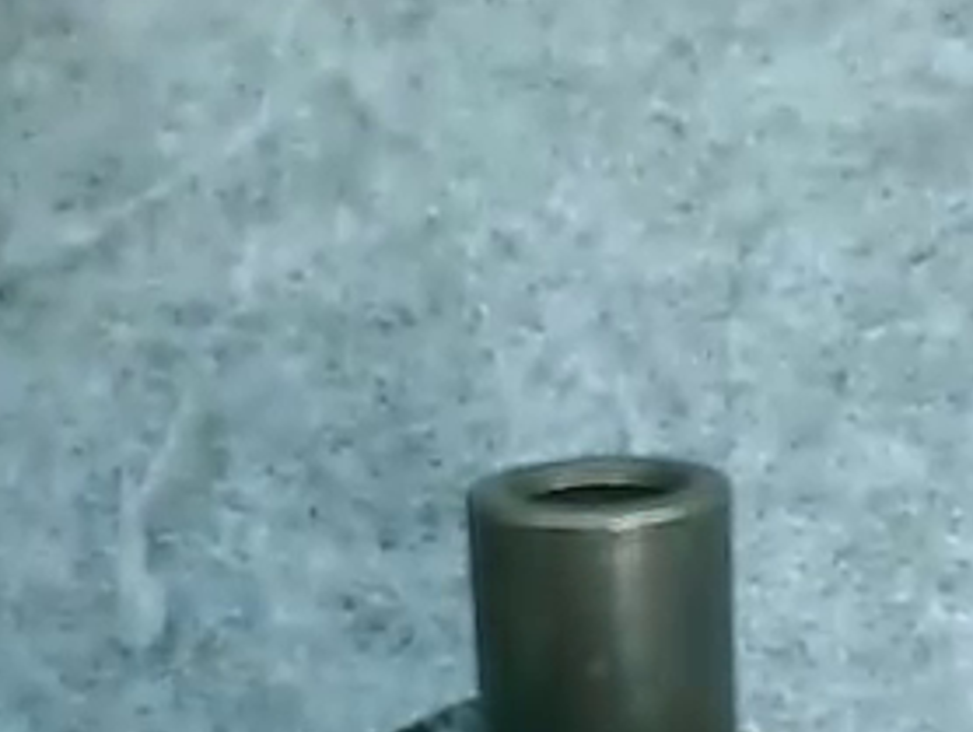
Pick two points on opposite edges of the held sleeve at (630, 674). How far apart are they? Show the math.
True span ≈ 1.7 cm
Edge pixels: (479, 682), (734, 669)
Span in pixels = √((734 - 479)² + (682 - 669)²) = 255 px
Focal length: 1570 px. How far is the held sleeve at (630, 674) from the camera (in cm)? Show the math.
Depth = focal length × true span / span in pixels = 1570 × 1.7 / 255 = 10.5 cm
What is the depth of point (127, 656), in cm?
15.5
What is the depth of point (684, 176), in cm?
16.4
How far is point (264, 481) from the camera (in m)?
0.16
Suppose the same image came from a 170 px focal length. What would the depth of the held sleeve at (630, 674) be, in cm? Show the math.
Depth = focal length × true span / span in pixels = 170 × 1.7 / 255 = 1.1 cm
